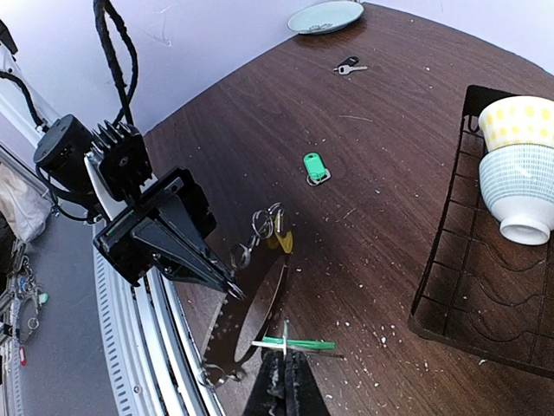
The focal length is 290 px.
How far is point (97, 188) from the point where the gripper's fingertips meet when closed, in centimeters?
17.3

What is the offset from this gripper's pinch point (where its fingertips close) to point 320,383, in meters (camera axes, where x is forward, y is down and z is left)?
(0.156, 0.117, -0.037)

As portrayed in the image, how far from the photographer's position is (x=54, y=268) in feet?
1.651

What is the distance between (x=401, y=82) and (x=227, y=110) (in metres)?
0.329

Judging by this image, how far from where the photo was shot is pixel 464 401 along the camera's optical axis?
189mm

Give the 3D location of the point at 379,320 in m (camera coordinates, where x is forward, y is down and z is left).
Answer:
(0.263, 0.112, -0.097)

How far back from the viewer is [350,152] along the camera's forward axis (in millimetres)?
389

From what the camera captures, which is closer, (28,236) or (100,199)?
(100,199)

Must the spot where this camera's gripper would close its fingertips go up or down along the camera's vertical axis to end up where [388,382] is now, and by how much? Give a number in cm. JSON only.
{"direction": "down", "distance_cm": 10.9}

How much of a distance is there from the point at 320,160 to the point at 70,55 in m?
0.609

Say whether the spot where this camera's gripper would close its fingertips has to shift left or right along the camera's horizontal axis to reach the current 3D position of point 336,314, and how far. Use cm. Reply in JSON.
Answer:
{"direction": "right", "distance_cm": 5.5}

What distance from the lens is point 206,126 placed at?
55.1 cm

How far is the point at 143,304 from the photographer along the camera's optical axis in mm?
373

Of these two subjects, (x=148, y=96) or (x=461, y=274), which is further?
(x=148, y=96)

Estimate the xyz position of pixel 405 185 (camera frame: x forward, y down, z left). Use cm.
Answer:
(33.1, -2.5, -14.9)

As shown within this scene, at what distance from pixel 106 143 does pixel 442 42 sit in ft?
1.931

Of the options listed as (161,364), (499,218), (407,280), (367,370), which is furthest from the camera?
(161,364)

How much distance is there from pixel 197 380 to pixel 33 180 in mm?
696

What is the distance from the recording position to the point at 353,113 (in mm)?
426

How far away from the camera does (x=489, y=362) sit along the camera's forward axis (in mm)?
198

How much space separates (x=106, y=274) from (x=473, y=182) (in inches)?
21.96

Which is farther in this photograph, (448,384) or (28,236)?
(28,236)

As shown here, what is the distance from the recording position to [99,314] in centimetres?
38.9

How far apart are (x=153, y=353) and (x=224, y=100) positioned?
19.22 inches

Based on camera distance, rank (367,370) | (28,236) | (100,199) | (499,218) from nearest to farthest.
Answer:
1. (100,199)
2. (499,218)
3. (367,370)
4. (28,236)

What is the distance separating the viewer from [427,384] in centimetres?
21.2

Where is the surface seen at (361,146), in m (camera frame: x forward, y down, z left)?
(0.386, -0.080, -0.109)
